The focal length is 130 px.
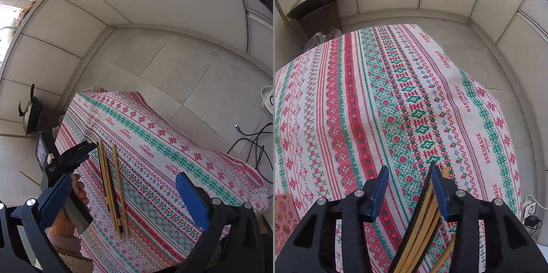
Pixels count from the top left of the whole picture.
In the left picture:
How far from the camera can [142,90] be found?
0.627 m

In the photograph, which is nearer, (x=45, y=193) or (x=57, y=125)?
(x=45, y=193)

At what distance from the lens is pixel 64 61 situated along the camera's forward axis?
0.860 metres

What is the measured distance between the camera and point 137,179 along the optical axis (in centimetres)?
26.7

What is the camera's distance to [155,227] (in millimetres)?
221

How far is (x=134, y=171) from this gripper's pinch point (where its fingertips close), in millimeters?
150

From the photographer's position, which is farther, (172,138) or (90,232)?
(90,232)

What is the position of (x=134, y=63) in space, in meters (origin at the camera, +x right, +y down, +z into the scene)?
(-0.003, -0.433, 0.688)

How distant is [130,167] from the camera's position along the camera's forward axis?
28.2 cm

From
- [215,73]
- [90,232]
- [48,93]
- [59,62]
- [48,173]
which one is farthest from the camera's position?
[48,93]

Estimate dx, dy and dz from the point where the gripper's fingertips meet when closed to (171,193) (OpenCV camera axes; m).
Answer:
(0.079, 0.065, 0.090)

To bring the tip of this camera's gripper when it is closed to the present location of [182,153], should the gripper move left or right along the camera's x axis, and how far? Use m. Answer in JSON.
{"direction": "right", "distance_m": 0.094}

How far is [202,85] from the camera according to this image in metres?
0.455

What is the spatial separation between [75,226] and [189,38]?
0.849 metres

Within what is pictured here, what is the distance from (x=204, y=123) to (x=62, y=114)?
42.21 inches

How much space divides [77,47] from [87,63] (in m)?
0.197

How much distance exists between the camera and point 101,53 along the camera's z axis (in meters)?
0.930

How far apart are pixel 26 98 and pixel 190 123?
1.261m

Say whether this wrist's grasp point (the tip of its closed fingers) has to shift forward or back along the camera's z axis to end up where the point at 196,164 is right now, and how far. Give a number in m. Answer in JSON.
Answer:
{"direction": "forward", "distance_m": 0.075}

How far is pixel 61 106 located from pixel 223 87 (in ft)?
4.318

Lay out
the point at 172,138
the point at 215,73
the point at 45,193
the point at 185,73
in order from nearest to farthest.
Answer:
the point at 45,193
the point at 172,138
the point at 215,73
the point at 185,73

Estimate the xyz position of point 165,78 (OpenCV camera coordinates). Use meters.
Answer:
(0.142, -0.275, 0.561)

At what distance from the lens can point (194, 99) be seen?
472mm

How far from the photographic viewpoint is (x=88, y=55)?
957 mm

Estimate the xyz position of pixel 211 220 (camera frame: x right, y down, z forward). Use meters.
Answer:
(0.044, 0.047, 0.053)

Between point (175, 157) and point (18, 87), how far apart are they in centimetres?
124.5

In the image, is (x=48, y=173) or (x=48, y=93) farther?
(x=48, y=93)
